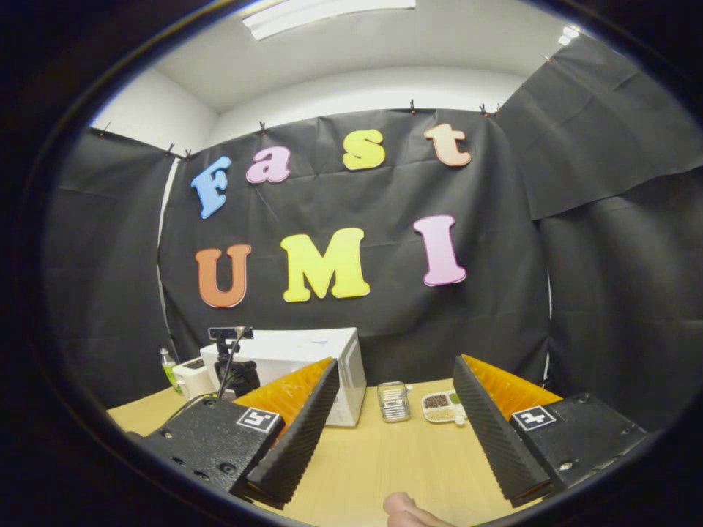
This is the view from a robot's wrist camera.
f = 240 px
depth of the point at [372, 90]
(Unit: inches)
I'd estimate 40in.
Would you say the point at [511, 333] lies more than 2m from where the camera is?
Nope.
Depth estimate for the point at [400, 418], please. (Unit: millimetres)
The point at [400, 418] sits about 464mm away.
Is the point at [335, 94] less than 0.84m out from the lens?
Nope.
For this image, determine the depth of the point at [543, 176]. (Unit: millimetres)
591mm.
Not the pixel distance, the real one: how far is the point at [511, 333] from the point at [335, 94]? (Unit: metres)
I get 1.66m.
